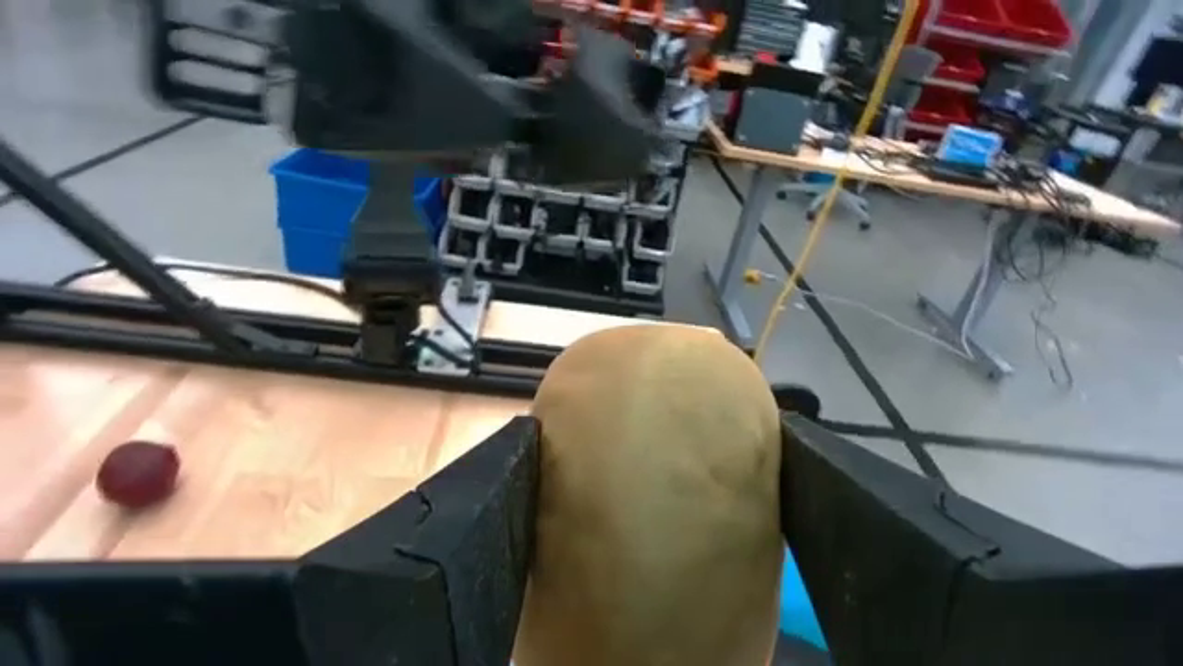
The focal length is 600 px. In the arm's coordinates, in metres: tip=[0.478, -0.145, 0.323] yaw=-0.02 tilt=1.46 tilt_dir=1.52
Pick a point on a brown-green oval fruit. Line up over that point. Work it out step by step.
Brown-green oval fruit: at (657, 480)
Spot straight below the gripper: (653, 439)
Gap right in the image ≈ -0.003 m
Gap up in the image ≈ -0.019 m
Image right, in the arm's axes = (cos(yaw), sin(yaw)) = (cos(-0.02), sin(-0.02)) = (1.000, -0.020)
Image up, in the arm's axes = (-sin(yaw), cos(yaw)) = (0.020, 1.000)
Move = gap right · image right + gap up · image up = -0.003 · (1.000, -0.020) + (-0.019) · (0.020, 1.000) = (-0.003, -0.019) m
New position = tip + move = (0.478, -0.145) + (-0.003, -0.019) = (0.475, -0.164) m
Length of the move = √((-0.003)² + (-0.019)²) = 0.019 m
Lined up before moving (within 0.02 m)? 0.019 < 0.02, so yes
